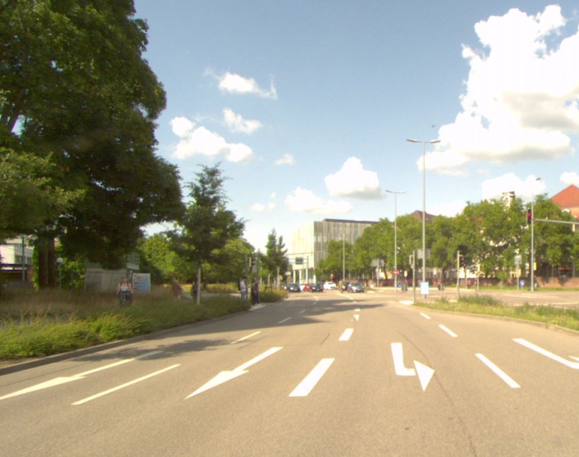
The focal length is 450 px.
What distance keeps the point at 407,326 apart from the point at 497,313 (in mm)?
5406

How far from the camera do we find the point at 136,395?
7.77m

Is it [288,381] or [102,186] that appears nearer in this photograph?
[288,381]

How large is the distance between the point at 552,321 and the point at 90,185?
70.8 ft

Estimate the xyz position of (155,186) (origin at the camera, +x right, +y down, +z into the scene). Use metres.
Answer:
(-5.78, -1.80, 24.11)

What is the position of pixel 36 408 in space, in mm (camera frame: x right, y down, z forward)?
(-3496, 2649, 7427)

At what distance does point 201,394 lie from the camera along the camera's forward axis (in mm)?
7375

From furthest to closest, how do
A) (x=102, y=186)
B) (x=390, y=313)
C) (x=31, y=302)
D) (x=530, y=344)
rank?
(x=31, y=302)
(x=102, y=186)
(x=390, y=313)
(x=530, y=344)

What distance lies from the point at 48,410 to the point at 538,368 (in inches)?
306

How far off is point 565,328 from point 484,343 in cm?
307

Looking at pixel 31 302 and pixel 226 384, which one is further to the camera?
pixel 31 302

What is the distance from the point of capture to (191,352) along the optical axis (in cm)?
1224

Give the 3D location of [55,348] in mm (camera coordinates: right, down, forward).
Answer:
(-5013, 2786, 11644)

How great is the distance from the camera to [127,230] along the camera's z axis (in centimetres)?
2501

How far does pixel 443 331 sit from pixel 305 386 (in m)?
7.42

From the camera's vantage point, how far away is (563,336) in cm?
1053

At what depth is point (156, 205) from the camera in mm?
24535

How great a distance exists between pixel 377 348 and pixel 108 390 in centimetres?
568

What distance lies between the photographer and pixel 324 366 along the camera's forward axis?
9.00 meters

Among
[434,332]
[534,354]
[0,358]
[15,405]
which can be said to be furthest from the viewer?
[434,332]

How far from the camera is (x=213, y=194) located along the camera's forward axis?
861 inches

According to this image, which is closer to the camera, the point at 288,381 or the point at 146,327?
the point at 288,381

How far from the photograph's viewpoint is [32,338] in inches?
464
